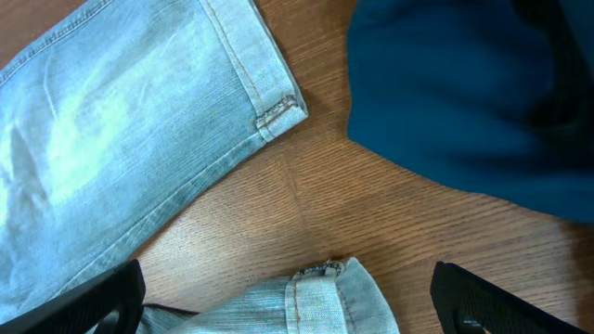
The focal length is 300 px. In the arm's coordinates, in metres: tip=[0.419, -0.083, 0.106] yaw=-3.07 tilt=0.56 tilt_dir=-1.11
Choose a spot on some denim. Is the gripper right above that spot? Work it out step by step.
Denim: pixel (149, 93)
Spot straight below the gripper: (334, 230)
Gap right in the image ≈ -0.156 m
Gap up in the image ≈ 0.108 m
Image right, in the arm's axes = (cos(yaw), sin(yaw)) = (cos(-3.07), sin(-3.07)) = (-0.997, -0.072)
Image up, in the arm's axes = (-sin(yaw), cos(yaw)) = (0.072, -0.997)
Move = gap right × image right + gap up × image up = -0.156 × (-0.997, -0.072) + 0.108 × (0.072, -0.997) = (0.163, -0.096) m
Target = tip + move = (0.419, -0.083) + (0.163, -0.096) = (0.582, -0.179) m
Length of the move = √(0.163² + (-0.096)²) = 0.189 m
Lined up (within 0.02 m)? 0.189 ≥ 0.02, so no
